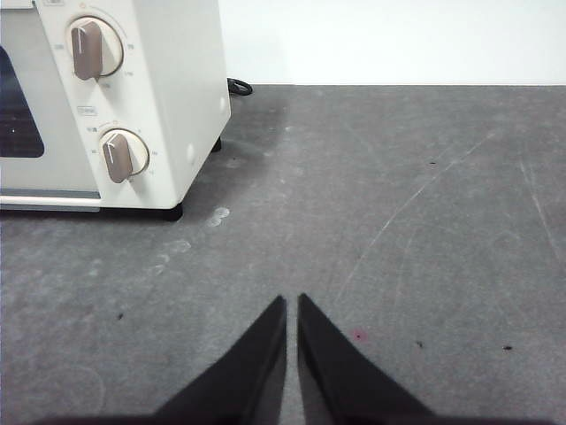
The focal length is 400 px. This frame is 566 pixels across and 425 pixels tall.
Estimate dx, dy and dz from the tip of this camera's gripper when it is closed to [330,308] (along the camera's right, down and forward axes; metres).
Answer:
(0.026, 0.036, 0.146)

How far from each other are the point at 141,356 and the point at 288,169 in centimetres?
25.1

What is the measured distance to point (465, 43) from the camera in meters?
0.629

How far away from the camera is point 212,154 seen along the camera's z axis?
1.545 ft

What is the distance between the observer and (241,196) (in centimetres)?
39.1

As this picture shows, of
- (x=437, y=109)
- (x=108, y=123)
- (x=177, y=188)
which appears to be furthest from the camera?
(x=437, y=109)

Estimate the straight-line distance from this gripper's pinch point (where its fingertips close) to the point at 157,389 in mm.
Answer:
143

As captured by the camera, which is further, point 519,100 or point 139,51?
point 519,100

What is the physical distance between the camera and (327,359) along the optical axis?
8.2 centimetres

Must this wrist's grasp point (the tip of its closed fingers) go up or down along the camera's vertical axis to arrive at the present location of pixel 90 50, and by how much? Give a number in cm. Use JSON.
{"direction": "up", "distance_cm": 12.7}

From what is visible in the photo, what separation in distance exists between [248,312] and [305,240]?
0.087 m

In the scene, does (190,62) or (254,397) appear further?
(190,62)

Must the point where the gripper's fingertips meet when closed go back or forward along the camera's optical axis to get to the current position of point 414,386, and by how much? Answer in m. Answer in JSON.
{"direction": "forward", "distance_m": 0.098}

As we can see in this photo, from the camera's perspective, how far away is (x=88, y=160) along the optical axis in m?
0.306

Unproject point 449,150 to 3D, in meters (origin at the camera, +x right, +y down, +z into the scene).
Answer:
(0.187, -0.072, 0.468)

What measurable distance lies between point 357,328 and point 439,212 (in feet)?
0.516

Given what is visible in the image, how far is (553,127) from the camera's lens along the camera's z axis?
0.518m

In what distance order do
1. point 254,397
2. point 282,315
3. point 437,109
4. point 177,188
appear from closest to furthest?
point 254,397, point 282,315, point 177,188, point 437,109

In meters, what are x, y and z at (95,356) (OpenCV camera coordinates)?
(-0.117, 0.088, 0.243)

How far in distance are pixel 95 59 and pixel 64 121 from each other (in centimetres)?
6.7

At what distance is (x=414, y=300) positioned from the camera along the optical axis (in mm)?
273

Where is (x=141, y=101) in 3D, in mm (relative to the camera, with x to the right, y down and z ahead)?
(-102, -76, 275)

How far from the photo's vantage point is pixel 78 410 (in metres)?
0.214

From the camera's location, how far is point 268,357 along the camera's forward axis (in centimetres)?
8.3

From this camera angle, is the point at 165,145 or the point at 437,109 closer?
the point at 165,145

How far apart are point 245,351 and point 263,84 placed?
0.655 metres

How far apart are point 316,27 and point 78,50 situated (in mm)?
465
